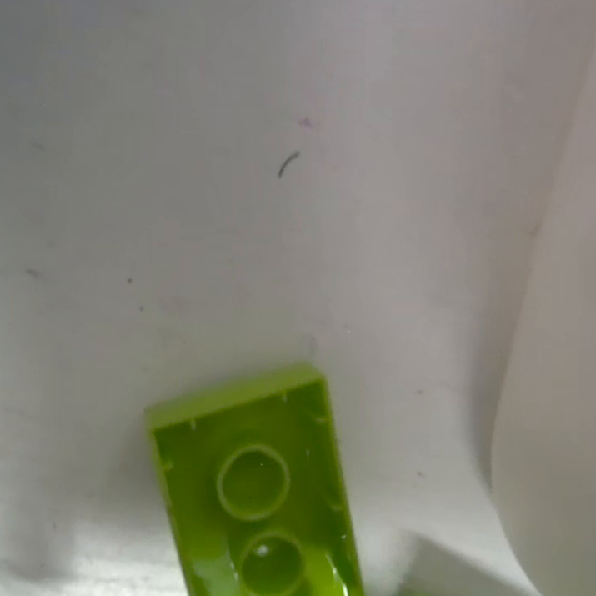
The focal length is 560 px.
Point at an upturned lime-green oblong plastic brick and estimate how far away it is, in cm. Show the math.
Position in the image: (259, 551)
Opposite edges: (185, 577), (353, 534)
Size in pixels = √((353 − 185)² + (577 − 534)²) = 173 px
Real size ≈ 3.2 cm
Depth = focal length × real size / size in pixels = 560 × 3.2 / 173 = 10.4 cm
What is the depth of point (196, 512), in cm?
10.1
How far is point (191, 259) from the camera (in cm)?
10.2
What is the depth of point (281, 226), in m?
0.104
